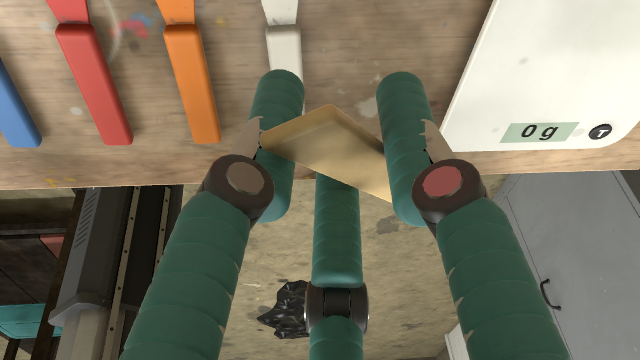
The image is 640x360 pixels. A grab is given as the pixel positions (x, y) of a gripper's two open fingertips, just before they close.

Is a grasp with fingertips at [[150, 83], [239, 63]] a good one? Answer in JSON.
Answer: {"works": true}

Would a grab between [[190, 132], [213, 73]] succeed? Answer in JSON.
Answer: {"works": false, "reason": "too_narrow"}

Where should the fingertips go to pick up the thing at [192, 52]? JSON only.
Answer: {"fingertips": [[163, 84], [227, 81]]}

